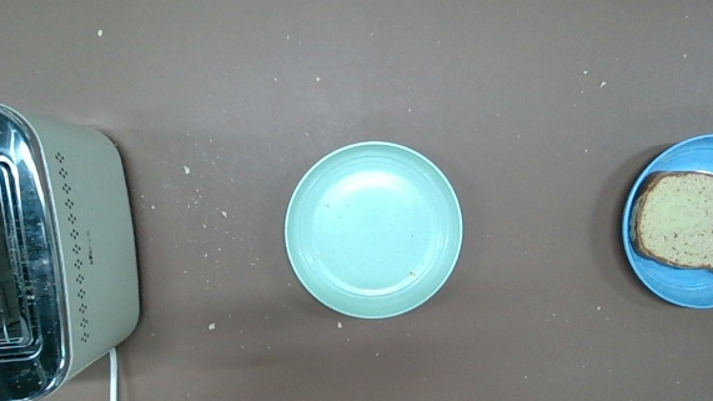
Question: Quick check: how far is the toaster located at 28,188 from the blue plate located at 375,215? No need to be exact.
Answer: Roughly 34 cm.

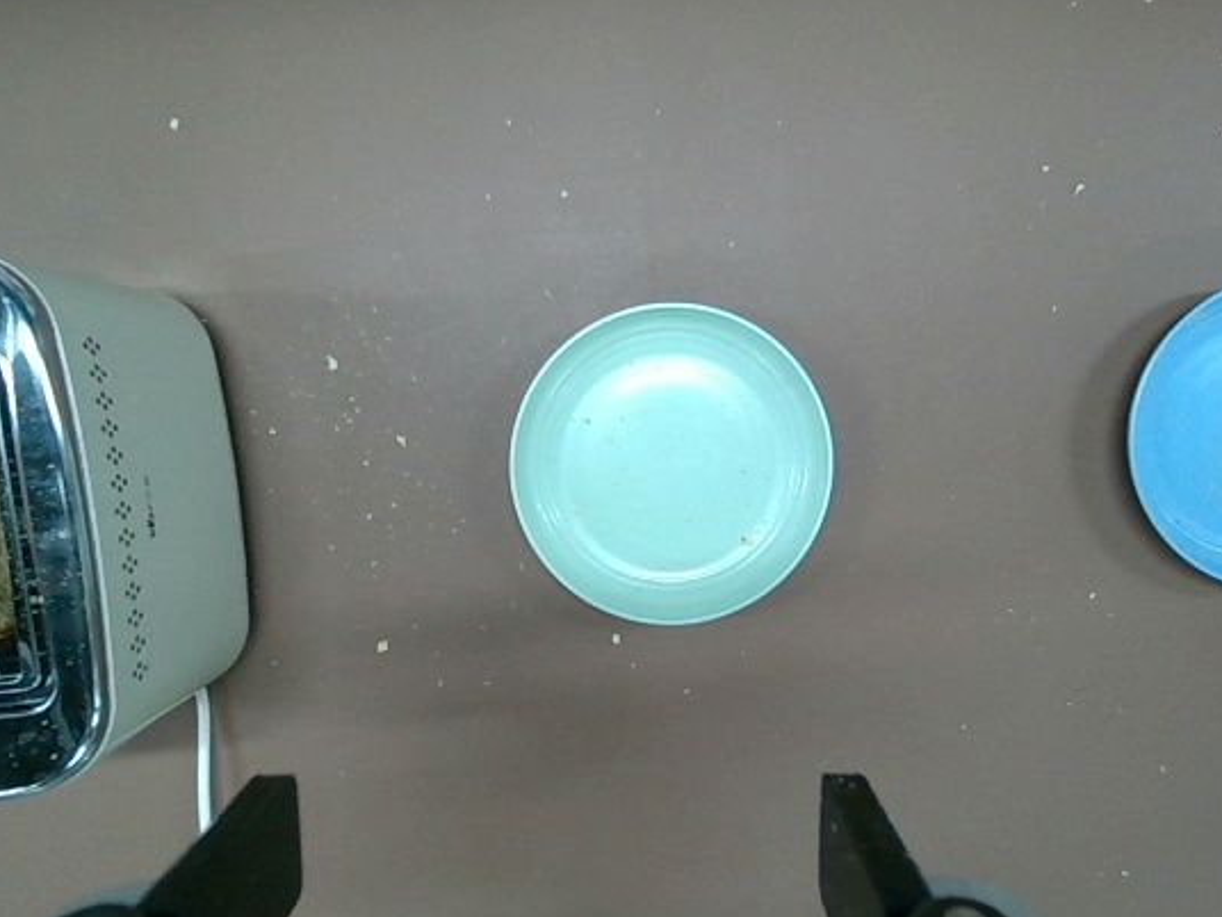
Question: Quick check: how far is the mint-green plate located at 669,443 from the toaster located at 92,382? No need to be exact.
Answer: Roughly 32 cm.

